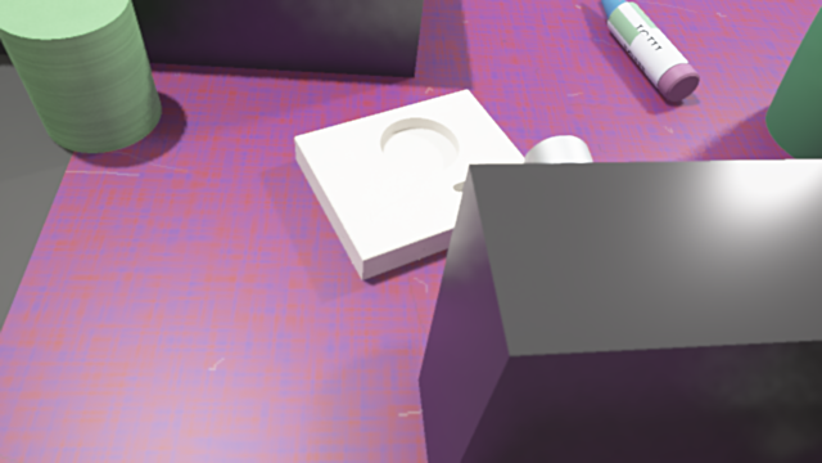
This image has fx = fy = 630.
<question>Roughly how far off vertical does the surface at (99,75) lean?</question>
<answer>Approx. 0°</answer>
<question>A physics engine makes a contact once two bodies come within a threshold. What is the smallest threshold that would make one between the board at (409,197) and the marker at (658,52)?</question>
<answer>Approx. 3.8 in</answer>
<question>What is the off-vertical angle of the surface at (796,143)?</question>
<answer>Approx. 9°</answer>
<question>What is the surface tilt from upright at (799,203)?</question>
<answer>Approx. 90°</answer>
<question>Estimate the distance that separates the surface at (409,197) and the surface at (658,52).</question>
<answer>Approx. 6.4 in</answer>
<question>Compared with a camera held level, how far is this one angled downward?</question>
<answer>Approx. 52°</answer>
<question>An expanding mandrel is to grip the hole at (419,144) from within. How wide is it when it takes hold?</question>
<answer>Approx. 1.3 in</answer>
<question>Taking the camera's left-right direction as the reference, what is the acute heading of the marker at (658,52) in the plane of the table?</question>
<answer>Approx. 73°</answer>
